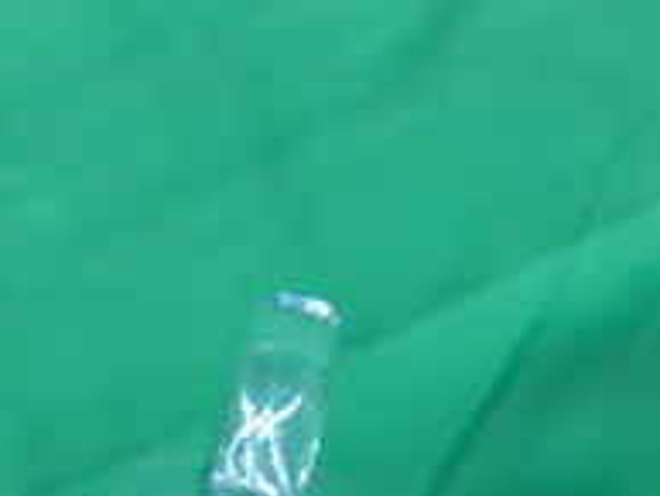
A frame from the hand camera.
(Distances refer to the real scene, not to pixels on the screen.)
As the crow flies, the point at (152, 63) to the point at (490, 234) is 9.7 cm.
The real-world distance between the point at (490, 460) and the point at (186, 289) is approximately 8.9 cm.
The distance between the lens and the point at (654, 200) is 40.2 cm.
The estimated distance from the point at (654, 200) to the point at (606, 425) is 5.9 cm.
The camera depth at the point at (606, 425) is 39.5 cm.
